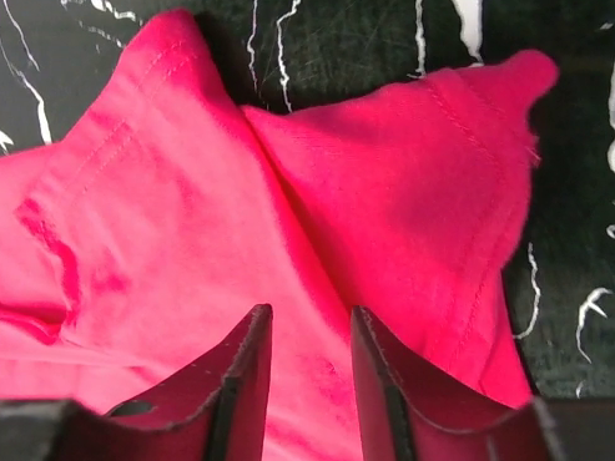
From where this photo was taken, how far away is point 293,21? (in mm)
about 164 mm
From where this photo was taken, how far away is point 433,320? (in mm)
about 164 mm
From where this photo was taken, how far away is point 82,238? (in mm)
about 238 mm
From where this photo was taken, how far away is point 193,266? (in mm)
about 209 mm
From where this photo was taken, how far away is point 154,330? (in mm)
about 232 mm
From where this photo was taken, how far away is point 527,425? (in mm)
about 35 mm
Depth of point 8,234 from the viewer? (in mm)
about 269 mm
